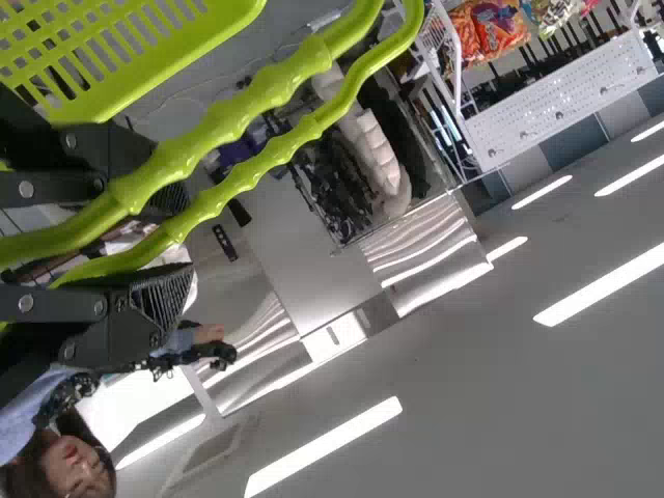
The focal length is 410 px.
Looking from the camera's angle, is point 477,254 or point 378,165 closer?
point 378,165

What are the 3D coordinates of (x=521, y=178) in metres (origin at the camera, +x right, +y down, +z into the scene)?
(4.137, -1.440, 8.829)

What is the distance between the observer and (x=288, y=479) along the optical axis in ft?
8.797

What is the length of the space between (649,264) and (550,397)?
146.3cm

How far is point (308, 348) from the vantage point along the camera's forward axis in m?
3.839

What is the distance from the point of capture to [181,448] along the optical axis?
448.9cm

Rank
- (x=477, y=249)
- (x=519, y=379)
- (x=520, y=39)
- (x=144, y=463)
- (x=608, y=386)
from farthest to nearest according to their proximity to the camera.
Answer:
(x=144, y=463) → (x=477, y=249) → (x=519, y=379) → (x=608, y=386) → (x=520, y=39)

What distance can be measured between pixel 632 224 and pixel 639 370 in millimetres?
2454

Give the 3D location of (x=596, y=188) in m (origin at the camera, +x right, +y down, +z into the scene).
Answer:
(3.817, -0.819, 5.822)

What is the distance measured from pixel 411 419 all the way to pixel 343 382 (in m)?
1.349

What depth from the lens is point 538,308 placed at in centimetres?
318.7

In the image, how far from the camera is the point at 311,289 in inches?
204.50

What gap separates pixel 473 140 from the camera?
4.709ft

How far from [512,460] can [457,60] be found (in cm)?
173.5

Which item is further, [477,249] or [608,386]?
[477,249]

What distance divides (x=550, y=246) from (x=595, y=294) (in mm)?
1767

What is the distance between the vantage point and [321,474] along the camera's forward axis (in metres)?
2.545

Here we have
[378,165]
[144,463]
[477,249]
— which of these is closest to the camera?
[378,165]

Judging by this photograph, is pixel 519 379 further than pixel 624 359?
Yes

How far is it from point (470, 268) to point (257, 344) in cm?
214.0

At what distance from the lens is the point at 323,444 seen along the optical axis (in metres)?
2.864

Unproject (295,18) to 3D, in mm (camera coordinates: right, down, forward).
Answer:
(-242, -1524, 2716)

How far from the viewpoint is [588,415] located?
1.869 m
